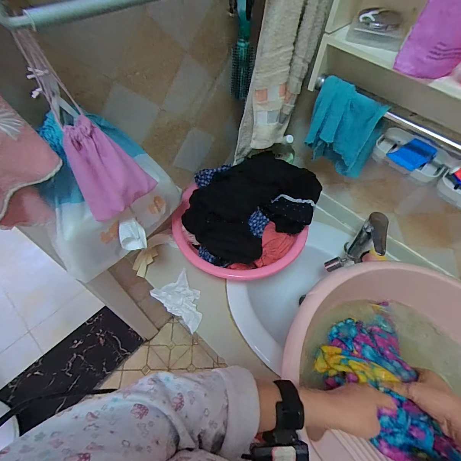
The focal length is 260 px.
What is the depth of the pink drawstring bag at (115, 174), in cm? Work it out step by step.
Opposite edges: (64, 125), (126, 208)
Physical size ≈ 14.9 cm
Size in the image = √((126 − 64)² + (208 − 125)²) = 104 px
Distance = focal length × physical size / size in the image = 260 × 14.9 / 104 = 37.2 cm
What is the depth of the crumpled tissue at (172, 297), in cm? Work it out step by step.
Opposite edges: (164, 285), (195, 331)
Physical size ≈ 13.7 cm
Size in the image = √((195 − 164)² + (331 − 285)²) = 55 px
Distance = focal length × physical size / size in the image = 260 × 13.7 / 55 = 64.8 cm
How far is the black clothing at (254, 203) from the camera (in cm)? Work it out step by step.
Opposite edges: (181, 216), (313, 216)
Physical size ≈ 31.3 cm
Size in the image = 313 − 181 = 132 px
Distance = focal length × physical size / size in the image = 260 × 31.3 / 132 = 61.7 cm
